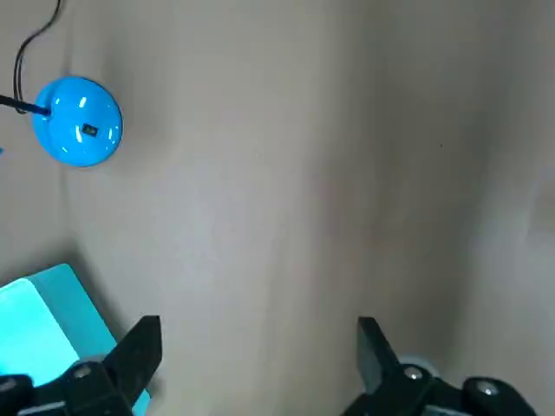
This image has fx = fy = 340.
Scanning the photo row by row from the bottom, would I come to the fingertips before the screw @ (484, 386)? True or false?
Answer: False
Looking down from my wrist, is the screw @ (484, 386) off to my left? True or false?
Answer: False
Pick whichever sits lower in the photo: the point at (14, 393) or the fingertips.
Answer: The point at (14, 393)
